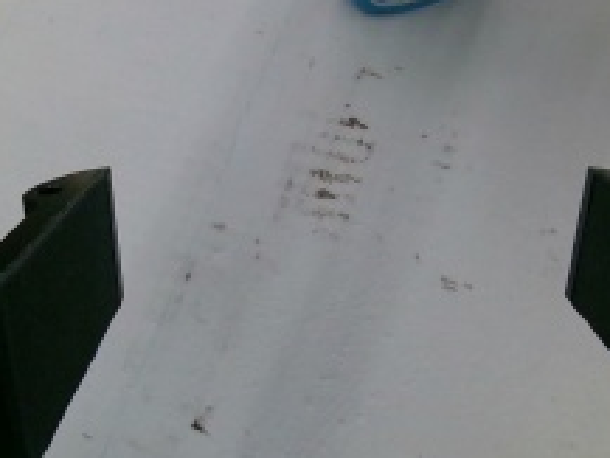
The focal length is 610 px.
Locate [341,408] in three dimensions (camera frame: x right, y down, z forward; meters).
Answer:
(0.018, 0.088, 0.306)

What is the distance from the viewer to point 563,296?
0.311 meters

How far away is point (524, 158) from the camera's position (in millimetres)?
332

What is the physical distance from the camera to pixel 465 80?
1.142 feet

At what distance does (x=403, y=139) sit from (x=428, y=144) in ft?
0.047

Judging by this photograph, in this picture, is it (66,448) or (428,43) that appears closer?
(66,448)

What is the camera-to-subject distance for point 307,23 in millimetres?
368

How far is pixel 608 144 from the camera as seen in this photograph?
0.329 m

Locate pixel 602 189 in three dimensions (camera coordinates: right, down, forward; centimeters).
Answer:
(4.9, -0.7, 10.1)

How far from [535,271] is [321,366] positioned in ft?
0.391

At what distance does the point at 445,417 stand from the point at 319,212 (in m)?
0.121

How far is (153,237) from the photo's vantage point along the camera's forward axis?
33.9 cm

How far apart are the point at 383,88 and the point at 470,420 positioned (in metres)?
0.184

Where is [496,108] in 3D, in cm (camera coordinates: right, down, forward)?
(10.7, -6.8, 34.1)

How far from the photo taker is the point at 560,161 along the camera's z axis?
329mm

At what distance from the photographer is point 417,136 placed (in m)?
0.341

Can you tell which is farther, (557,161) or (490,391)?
(557,161)

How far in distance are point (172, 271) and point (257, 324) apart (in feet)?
0.182

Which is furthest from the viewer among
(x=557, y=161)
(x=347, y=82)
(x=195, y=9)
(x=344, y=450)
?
(x=195, y=9)

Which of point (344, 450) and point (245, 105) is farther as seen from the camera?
point (245, 105)

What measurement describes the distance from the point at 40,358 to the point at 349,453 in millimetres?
246

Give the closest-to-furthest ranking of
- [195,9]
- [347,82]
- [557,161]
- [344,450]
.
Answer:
[344,450] < [557,161] < [347,82] < [195,9]

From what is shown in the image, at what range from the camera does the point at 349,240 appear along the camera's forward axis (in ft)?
1.078
